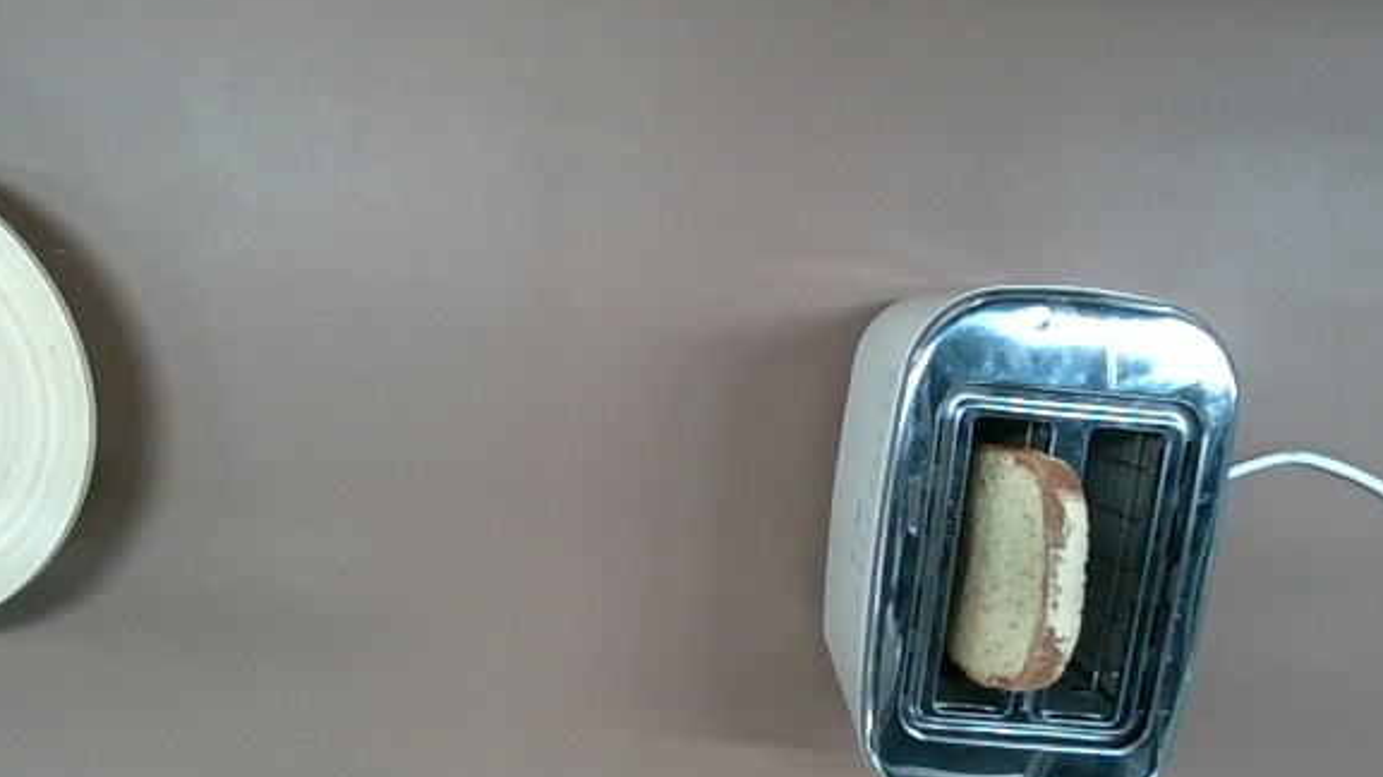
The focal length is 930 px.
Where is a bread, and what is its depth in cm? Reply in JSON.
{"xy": [1017, 593], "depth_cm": 39.7}
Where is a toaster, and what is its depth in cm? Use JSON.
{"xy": [1103, 380], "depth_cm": 40.2}
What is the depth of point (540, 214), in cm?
56.1
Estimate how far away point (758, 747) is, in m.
0.629
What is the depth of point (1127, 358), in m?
0.401
